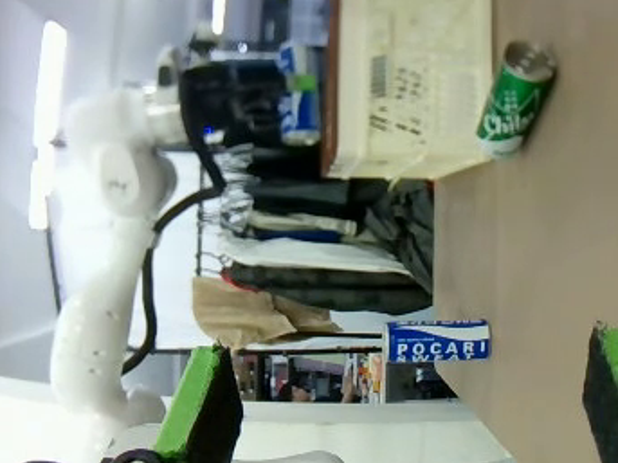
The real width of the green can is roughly 0.054 meters.
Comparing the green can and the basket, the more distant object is the basket.
